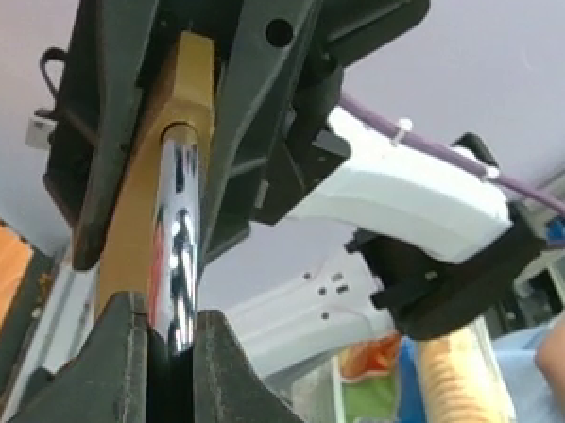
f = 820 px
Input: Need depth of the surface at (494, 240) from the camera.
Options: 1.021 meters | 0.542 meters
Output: 0.542 meters
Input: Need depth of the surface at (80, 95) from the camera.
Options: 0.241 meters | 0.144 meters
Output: 0.241 meters
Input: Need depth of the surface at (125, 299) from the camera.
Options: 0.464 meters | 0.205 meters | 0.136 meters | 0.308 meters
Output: 0.136 meters
